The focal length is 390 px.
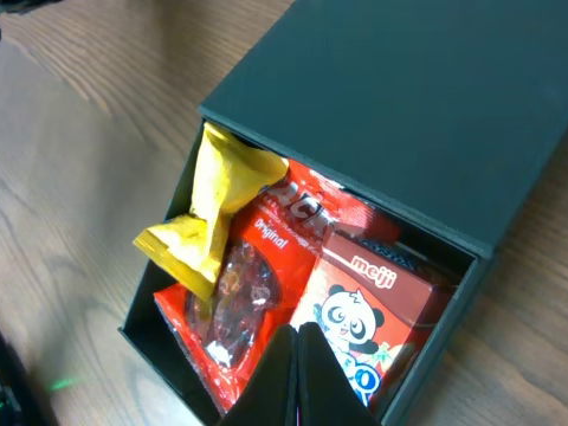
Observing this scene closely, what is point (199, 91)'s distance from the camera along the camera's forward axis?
38.0 cm

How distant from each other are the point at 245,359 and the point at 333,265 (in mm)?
86

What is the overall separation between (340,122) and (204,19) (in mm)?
243

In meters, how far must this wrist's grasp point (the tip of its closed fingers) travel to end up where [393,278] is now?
0.107

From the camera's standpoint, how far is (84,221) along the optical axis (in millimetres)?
475

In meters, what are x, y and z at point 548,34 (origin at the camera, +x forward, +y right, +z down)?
(0.204, 0.144, -0.097)

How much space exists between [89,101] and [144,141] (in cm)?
12.9

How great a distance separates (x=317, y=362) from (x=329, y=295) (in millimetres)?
135

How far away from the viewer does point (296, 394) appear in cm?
6.9

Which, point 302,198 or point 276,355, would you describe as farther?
point 302,198

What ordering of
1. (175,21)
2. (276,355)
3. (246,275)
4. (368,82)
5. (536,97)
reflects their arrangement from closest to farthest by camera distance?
1. (276,355)
2. (536,97)
3. (368,82)
4. (246,275)
5. (175,21)

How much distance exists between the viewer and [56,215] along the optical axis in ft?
1.687

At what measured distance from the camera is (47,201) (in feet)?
1.731

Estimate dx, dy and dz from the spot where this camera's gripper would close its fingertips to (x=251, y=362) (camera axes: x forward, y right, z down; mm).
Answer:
(140, -22, 57)

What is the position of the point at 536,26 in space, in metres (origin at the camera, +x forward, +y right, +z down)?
(0.208, 0.141, -0.104)

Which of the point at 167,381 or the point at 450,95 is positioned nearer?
the point at 450,95

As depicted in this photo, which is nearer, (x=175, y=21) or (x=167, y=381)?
(x=167, y=381)

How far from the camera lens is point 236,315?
0.823ft

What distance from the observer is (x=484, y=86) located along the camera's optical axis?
20.1 cm

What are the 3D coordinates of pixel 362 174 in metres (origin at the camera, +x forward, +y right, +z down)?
(0.200, 0.041, -0.020)

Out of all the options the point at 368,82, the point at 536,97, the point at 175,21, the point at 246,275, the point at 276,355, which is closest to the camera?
the point at 276,355

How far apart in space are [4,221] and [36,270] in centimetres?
12.4

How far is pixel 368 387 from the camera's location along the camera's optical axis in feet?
0.631

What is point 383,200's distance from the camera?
19.1cm

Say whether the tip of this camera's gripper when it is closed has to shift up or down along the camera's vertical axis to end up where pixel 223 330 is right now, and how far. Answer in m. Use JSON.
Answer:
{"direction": "down", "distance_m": 0.043}

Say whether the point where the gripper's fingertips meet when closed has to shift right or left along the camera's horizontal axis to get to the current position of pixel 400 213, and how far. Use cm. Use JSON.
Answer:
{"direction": "right", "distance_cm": 5.5}

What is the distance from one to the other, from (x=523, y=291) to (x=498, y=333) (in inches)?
1.16
